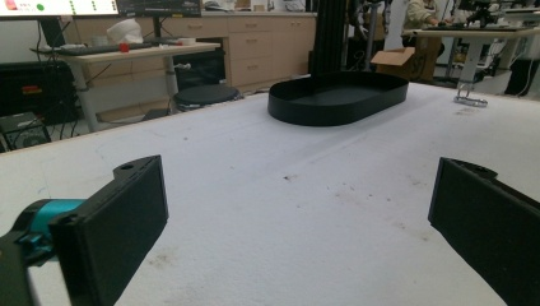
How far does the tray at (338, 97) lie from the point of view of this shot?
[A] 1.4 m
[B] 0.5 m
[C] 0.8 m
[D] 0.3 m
B

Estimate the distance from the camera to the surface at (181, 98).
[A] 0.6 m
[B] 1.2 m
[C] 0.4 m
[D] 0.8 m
B

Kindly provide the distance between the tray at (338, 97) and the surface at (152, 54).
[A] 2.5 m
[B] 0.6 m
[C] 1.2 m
C

